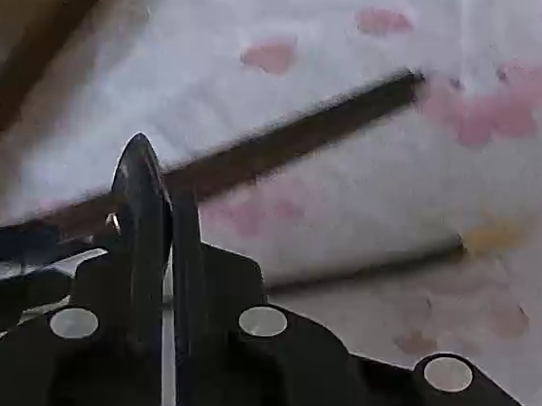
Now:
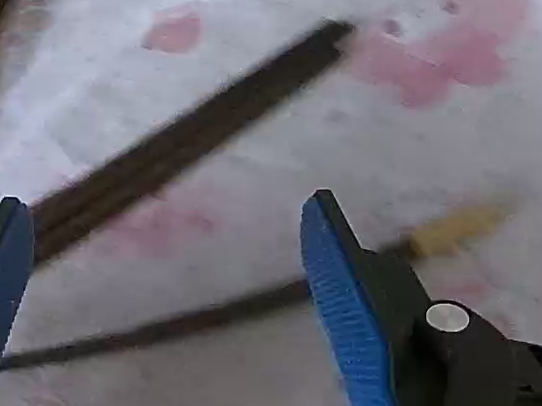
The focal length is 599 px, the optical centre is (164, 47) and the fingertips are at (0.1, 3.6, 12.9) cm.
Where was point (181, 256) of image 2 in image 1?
[270, 236]
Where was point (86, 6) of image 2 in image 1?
[184, 16]
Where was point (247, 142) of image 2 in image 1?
[333, 154]
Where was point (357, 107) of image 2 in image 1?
[423, 140]
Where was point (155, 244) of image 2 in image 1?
[248, 224]
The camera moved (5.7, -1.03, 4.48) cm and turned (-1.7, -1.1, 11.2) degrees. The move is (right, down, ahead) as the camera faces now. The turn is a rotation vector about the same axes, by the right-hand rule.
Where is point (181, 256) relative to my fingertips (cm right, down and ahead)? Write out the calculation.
In image 1: (270, 236)
Lens distortion: small
Without the rotation = (270, 236) rotated by (1.7, 1.1, -11.2) degrees = (314, 192)
Parallax in x = 314 - 181 = 133 px
Pixels from centre = 314 - 164 = 150 px
Depth = (focal length * move right - pixels from centre * move ahead) / parallax = (599 * 5.7 - 150 * 4.48) / 133 = (3414.3 - 672) / 133 = 2742.3 / 133 = 20.6 cm
Right of the camera ~ 0.6 cm
Down from the camera ~ 7.5 cm
Offset = (right, down, depth) - fingertips = (0.6, 7.5, 20.6) - (0.1, 3.6, 12.9) = (0.5, 3.9, 7.7) cm
Between the fingers? no
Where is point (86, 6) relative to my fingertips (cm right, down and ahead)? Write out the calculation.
In image 1: (184, 16)
Lens distortion: small
Without the rotation = (184, 16) rotated by (1.7, 1.1, -11.2) degrees = (187, -6)
Parallax in x = 187 - 86 = 101 px
Pixels from centre = 187 - 164 = 23 px
Depth = (focal length * move right - pixels from centre * move ahead) / parallax = (599 * 5.7 - 23 * 4.48) / 101 = (3414.3 - 103.04) / 101 = 3311.26 / 101 = 32.8 cm
Right of the camera = (x - centre x) * depth / focal length = (86 - 164) * 32.8 / 599 = -4.3 cm
Down from the camera = (y - centre y) * depth / focal length = (6 - 47) * 32.8 / 599 = -2.2 cm
Offset = (right, down, depth) - fingertips = (-4.3, -2.2, 32.8) - (0.1, 3.6, 12.9) = (-4.4, -5.8, 19.9) cm
Between the fingers? no
